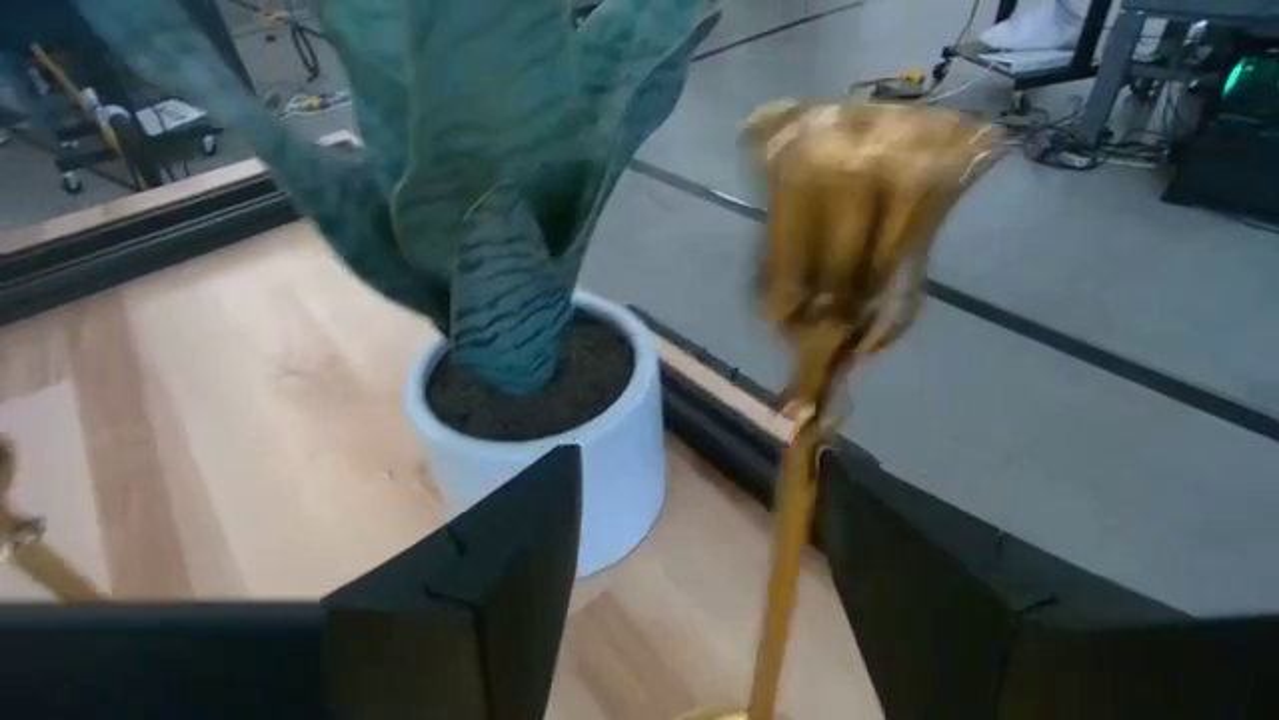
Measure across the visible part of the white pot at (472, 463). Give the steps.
Physical size: about 8.7 cm
Opposite edges: (436, 482), (660, 408)
Size in the image = sqrt((660 - 436)^2 + (482 - 408)^2) = 236 px
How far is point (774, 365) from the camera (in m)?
1.704
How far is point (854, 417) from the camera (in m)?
1.530
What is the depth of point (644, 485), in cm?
24.9
